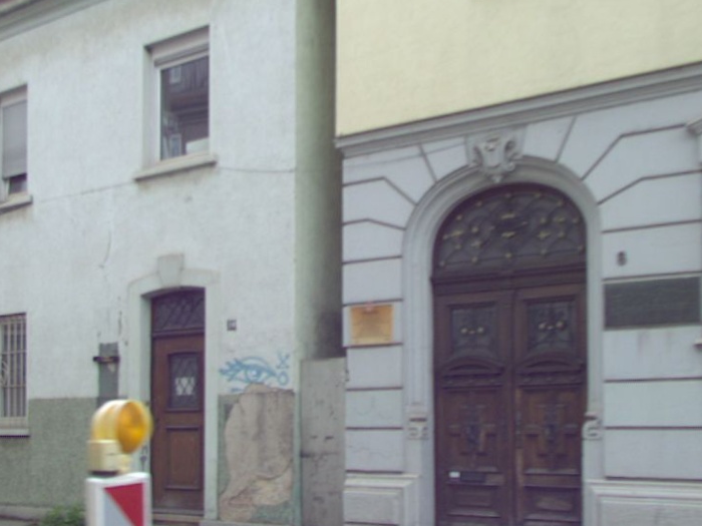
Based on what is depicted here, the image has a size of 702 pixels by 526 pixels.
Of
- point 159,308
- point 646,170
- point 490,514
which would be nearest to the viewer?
point 646,170

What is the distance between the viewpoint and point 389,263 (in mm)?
10640

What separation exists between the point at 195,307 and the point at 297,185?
208 centimetres

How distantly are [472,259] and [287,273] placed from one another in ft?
6.95

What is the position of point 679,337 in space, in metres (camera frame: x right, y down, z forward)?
(2.86, 0.65, 8.94)

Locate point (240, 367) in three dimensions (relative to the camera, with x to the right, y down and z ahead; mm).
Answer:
(-1287, 1165, 11482)

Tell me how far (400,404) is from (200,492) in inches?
121

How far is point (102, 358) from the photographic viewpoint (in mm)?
12722

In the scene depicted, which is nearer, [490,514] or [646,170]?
[646,170]

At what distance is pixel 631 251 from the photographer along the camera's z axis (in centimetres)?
923

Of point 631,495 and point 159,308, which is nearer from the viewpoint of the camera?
point 631,495

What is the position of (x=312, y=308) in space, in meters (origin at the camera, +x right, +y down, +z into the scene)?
(-0.44, 0.50, 11.41)

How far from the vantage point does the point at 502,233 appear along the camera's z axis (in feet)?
34.0

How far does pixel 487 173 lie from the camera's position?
33.9 ft

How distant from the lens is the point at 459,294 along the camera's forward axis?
10.5m

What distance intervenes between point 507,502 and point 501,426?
29.4 inches

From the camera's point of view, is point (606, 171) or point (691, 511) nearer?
point (691, 511)

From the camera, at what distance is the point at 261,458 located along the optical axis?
11.2m

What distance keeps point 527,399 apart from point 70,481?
20.8 feet

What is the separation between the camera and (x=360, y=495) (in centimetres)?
1035

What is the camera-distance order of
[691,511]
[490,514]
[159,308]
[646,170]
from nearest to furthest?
1. [691,511]
2. [646,170]
3. [490,514]
4. [159,308]

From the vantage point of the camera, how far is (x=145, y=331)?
1246 centimetres

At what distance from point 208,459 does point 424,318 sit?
3135mm
